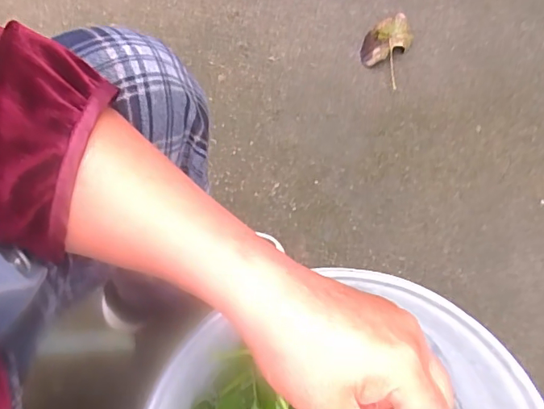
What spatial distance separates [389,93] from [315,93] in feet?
0.395

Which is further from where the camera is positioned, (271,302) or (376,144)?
(376,144)

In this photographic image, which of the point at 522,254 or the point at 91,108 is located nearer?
the point at 91,108

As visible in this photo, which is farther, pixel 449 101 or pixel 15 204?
pixel 449 101

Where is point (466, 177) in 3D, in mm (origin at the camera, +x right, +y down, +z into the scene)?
(289, -40, 734)

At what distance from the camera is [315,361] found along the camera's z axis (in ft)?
0.722

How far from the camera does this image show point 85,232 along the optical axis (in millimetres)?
238

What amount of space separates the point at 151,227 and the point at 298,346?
8.8cm

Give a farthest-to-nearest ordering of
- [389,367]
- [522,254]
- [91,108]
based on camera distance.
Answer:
[522,254], [91,108], [389,367]

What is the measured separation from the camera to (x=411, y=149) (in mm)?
765

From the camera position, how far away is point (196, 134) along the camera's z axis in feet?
1.063

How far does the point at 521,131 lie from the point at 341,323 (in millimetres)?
703

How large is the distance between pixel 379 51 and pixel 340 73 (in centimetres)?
7.3

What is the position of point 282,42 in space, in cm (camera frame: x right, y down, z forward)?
(1.8, -28.1, 84.5)

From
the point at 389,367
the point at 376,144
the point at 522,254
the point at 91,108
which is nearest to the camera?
the point at 389,367

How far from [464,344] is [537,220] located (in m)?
0.407

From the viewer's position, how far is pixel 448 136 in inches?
29.95

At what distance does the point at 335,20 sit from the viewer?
33.52 inches

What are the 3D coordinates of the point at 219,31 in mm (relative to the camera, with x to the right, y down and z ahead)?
(-92, -302, 853)

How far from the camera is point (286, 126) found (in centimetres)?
79.4

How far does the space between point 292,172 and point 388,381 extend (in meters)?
0.563

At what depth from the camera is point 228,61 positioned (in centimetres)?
84.1

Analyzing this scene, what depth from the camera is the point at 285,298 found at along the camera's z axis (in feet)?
0.744
